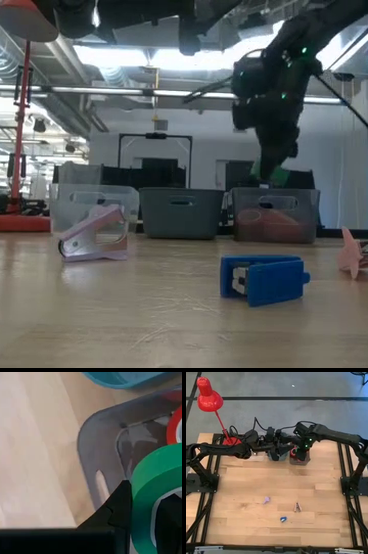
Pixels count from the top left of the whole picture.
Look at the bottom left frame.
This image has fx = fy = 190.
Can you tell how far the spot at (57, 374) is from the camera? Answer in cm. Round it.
22
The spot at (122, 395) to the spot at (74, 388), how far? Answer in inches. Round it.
2
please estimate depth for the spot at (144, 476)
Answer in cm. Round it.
8
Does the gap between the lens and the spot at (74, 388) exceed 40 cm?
Nope
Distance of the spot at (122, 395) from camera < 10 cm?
Nope
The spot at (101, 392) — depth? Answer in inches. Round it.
8
